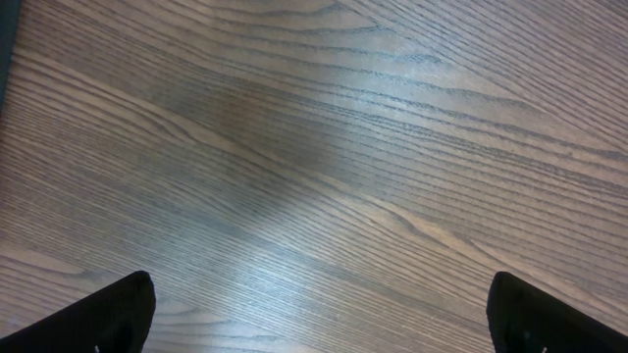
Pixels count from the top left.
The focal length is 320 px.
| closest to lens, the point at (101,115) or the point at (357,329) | point at (101,115) |
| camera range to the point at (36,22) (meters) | 0.22 |
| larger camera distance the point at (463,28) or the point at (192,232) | point at (192,232) |
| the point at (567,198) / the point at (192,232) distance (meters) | 0.33 |
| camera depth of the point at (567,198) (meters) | 0.28 |
